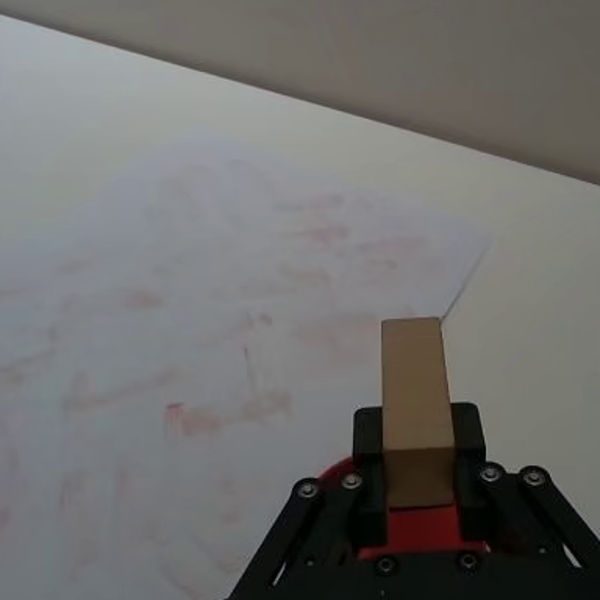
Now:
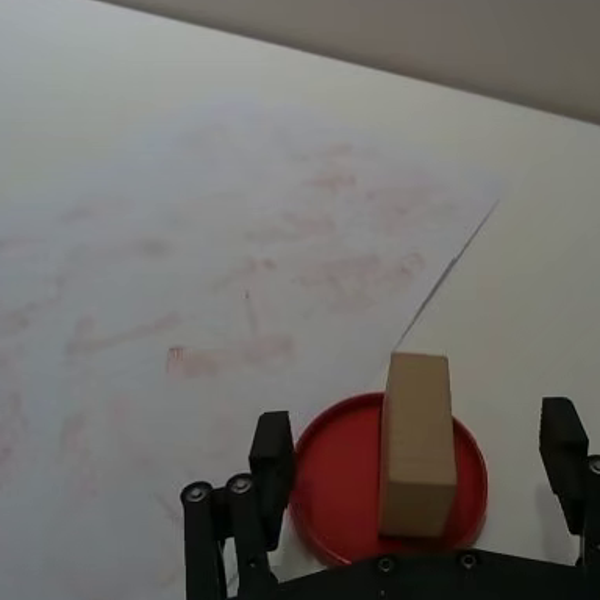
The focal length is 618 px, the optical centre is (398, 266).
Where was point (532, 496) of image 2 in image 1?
hidden
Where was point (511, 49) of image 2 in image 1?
[496, 104]
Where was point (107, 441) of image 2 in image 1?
[107, 503]
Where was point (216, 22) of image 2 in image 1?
[206, 65]
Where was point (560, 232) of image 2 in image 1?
[545, 287]
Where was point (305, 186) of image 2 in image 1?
[298, 238]
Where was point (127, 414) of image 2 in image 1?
[126, 475]
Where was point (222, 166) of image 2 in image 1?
[215, 215]
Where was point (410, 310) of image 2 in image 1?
hidden
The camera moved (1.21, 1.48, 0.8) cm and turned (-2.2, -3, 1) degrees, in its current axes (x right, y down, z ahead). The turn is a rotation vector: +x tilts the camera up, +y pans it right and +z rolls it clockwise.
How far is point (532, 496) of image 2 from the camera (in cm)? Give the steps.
Same point in image 1: hidden, so can't triangulate
Depth by eye ~ 20.7 cm
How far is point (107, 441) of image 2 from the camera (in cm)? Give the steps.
Same point in image 1: (107, 503)
Lens distortion: small
Without the rotation = (107, 503) rotated by (2.2, 3, -1) degrees = (153, 476)
Shift in x = 153 - 107 = 46 px
Pixels from centre = 153 - 398 = -245 px
Depth = (focal length * move right - pixels from centre * move ahead) / shift = (618 * 1.21 - (-245) * 0.8) / 46 = (747.78 - (-196)) / 46 = 943.78 / 46 = 20.5 cm
